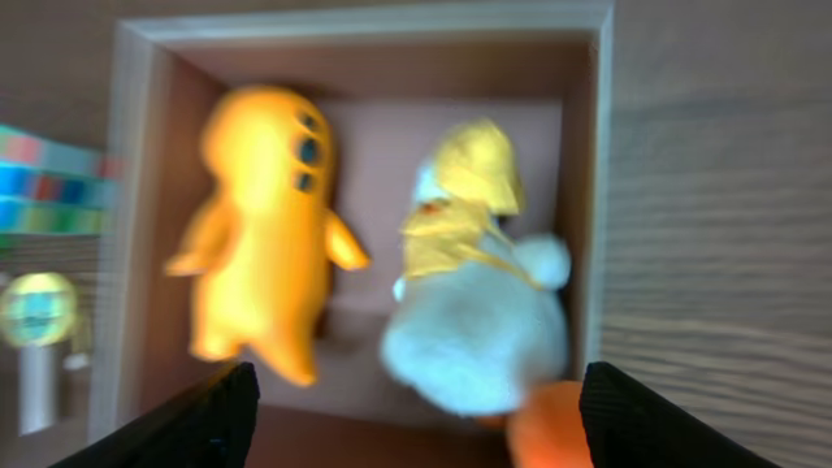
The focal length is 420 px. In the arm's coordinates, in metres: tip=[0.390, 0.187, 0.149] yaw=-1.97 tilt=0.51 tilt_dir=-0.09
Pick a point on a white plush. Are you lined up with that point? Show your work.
White plush: pixel (475, 345)
Where the gripper would land: (442, 333)
Offset right in the image ≈ 0.013 m
Offset up in the image ≈ -0.004 m
Image right, in the arm's axes = (cos(yaw), sin(yaw)) = (cos(-1.97), sin(-1.97)) = (-0.389, -0.921)
Image up, in the arm's axes = (-sin(yaw), cos(yaw)) = (0.921, -0.389)
Move = offset right * image right + offset up * image up = 0.013 * (-0.389, -0.921) + (-0.004) * (0.921, -0.389) = (-0.009, -0.010) m
Goal = tip + move = (0.390, 0.187) + (-0.009, -0.010) = (0.381, 0.177) m
Distance to move = sqrt((-0.009)^2 + (-0.010)^2) = 0.013 m
Lined up (within 0.02 m)? 0.013 < 0.02, so yes
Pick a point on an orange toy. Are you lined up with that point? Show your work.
Orange toy: pixel (267, 233)
Where the gripper would land: (442, 333)
Offset right in the image ≈ -0.085 m
Offset up in the image ≈ 0.039 m
Image right, in the arm's axes = (cos(yaw), sin(yaw)) = (cos(-1.97), sin(-1.97)) = (-0.389, -0.921)
Image up, in the arm's axes = (-sin(yaw), cos(yaw)) = (0.921, -0.389)
Move = offset right * image right + offset up * image up = -0.085 * (-0.389, -0.921) + 0.039 * (0.921, -0.389) = (0.069, 0.063) m
Goal = tip + move = (0.390, 0.187) + (0.069, 0.063) = (0.459, 0.250) m
Distance to move = sqrt(0.069^2 + 0.063^2) = 0.093 m
Lined up (within 0.02 m)? 0.093 >= 0.02, so no
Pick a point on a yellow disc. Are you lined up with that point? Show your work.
Yellow disc: pixel (39, 317)
Where the gripper would land: (442, 333)
Offset right in the image ≈ -0.279 m
Offset up in the image ≈ -0.015 m (measured in the arm's xy plane; from this camera angle, the point appears above the landing spot)
Image right, in the arm's axes = (cos(yaw), sin(yaw)) = (cos(-1.97), sin(-1.97)) = (-0.389, -0.921)
Image up, in the arm's axes = (-sin(yaw), cos(yaw)) = (0.921, -0.389)
Move = offset right * image right + offset up * image up = -0.279 * (-0.389, -0.921) + (-0.015) * (0.921, -0.389) = (0.095, 0.263) m
Goal = tip + move = (0.390, 0.187) + (0.095, 0.263) = (0.485, 0.450) m
Distance to move = sqrt(0.095^2 + 0.263^2) = 0.280 m
Lined up (within 0.02 m)? 0.280 >= 0.02, so no
